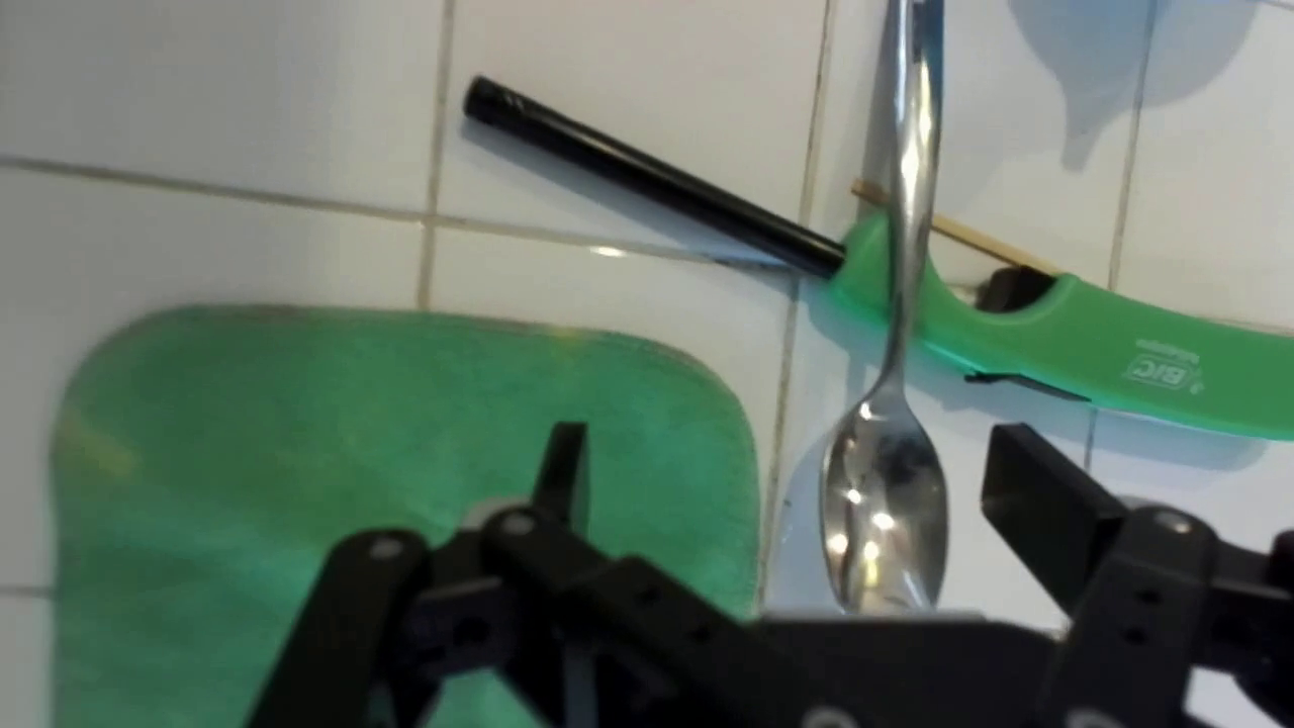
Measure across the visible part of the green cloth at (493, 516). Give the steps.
Physical size ≈ 19.8 cm
Opposite edges: (52, 516), (758, 516)
Size in pixels = 758 - 52 = 706 px
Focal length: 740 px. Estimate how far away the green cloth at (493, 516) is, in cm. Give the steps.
Depth = focal length × physical size / size in pixels = 740 × 19.8 / 706 = 20.8 cm
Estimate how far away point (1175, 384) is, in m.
0.23
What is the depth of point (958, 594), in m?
0.25
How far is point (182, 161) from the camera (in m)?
0.20
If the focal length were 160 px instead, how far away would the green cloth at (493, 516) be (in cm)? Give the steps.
Depth = focal length × physical size / size in pixels = 160 × 19.8 / 706 = 4.5 cm
